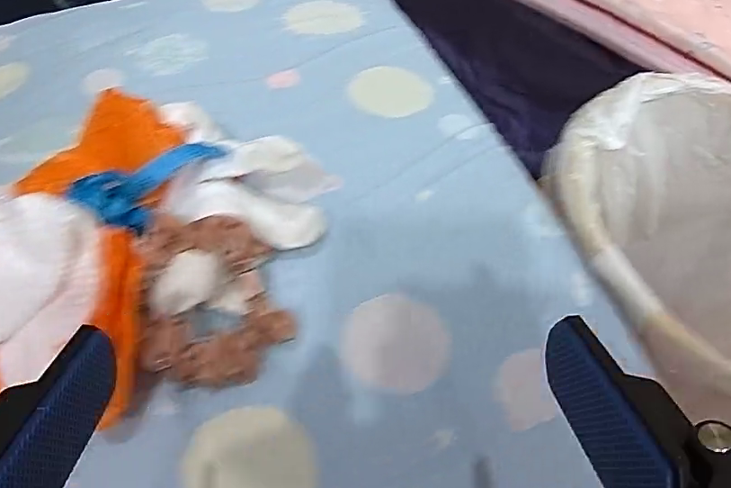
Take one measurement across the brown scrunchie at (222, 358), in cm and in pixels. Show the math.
True size ≈ 6.9 cm
Edges: (214, 216), (218, 386)
Apparent size = √((218 - 214)² + (386 - 216)²) = 170 px
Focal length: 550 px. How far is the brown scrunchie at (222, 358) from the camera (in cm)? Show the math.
Distance = focal length · true size / apparent size = 550 · 6.9 / 170 = 22.3 cm
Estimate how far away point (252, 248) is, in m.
0.23
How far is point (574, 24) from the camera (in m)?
0.42
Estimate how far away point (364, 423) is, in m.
0.20
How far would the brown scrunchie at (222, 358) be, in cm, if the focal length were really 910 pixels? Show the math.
Distance = focal length · true size / apparent size = 910 · 6.9 / 170 = 36.9 cm
